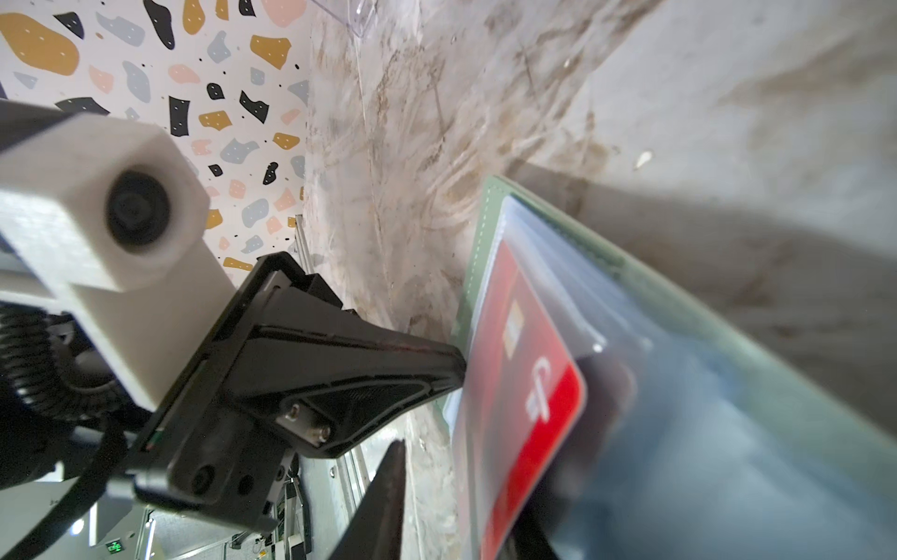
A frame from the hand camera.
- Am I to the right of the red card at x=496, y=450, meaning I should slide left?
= No
